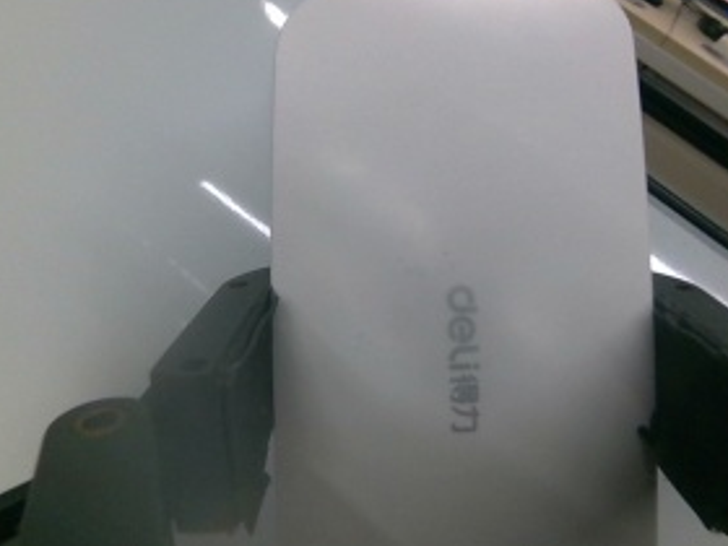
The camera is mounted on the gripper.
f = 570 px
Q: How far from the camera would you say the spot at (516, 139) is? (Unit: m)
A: approx. 0.087 meters
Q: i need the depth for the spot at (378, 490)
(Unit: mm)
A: approx. 84 millimeters
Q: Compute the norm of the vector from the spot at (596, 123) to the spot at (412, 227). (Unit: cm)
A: approx. 3.4 centimeters
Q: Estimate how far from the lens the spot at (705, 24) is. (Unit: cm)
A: approx. 122.5 centimeters
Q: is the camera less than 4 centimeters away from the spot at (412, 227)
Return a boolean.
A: false
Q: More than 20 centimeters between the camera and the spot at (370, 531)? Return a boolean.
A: false
